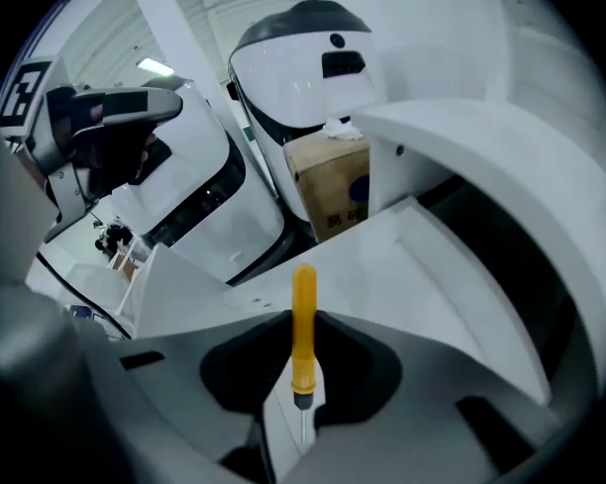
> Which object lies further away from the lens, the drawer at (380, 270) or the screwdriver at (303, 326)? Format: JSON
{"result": "drawer"}
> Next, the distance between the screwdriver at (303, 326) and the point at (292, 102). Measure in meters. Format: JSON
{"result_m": 0.538}
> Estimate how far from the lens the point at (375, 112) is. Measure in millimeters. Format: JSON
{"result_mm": 96}
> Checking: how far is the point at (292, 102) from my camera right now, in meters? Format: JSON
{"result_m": 0.345}
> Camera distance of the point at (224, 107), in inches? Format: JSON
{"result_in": 32.1}
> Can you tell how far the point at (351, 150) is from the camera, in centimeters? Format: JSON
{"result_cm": 23.3}
